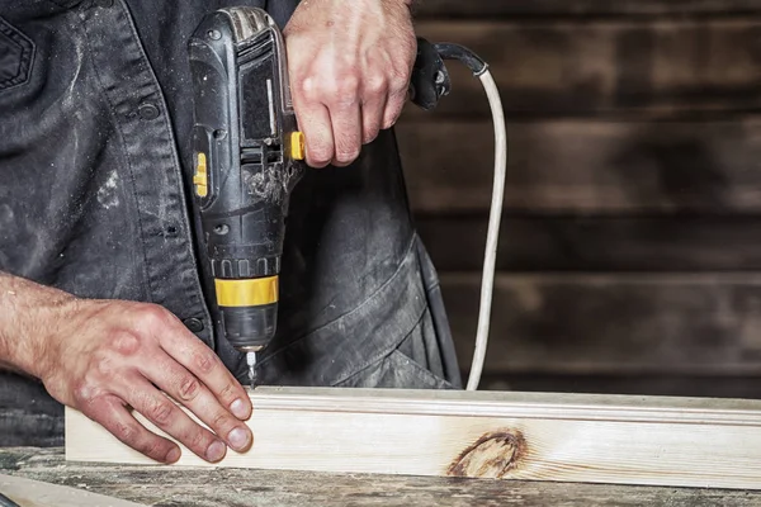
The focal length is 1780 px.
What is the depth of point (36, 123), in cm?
145.4
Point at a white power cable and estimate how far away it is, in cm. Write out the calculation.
Location: (492, 230)
Endpoints: (474, 389), (490, 72)
Span in the image = √((490 − 474)² + (389 − 72)²) = 317 px
Real span ≈ 26.5 cm
Depth = focal length × real span / span in the image = 1780 × 26.5 / 317 = 148.8 cm
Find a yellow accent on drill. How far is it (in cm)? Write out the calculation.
Location: (247, 292)
Endpoints: (217, 294), (278, 289)
Span in the image = √((278 − 217)² + (294 − 289)²) = 61 px
Real span ≈ 4.6 cm
Depth = focal length × real span / span in the image = 1780 × 4.6 / 61 = 134.2 cm
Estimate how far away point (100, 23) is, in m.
1.437
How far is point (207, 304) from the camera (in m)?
1.495
